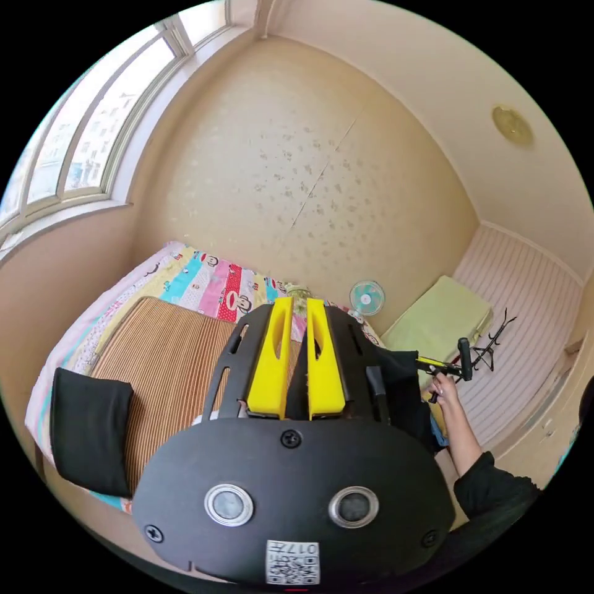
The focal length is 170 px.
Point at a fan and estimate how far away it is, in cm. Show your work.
Pixel: (368, 297)
Endpoints: (350, 297), (384, 297)
Size in pixels = 384 - 350 = 34 px
Physical size: about 44.6 cm
Distance = focal length * physical size / size in pixels = 170 * 44.6 / 34 = 223.0 cm
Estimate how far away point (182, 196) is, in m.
1.392
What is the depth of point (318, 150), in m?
1.405
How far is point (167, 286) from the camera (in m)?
1.085
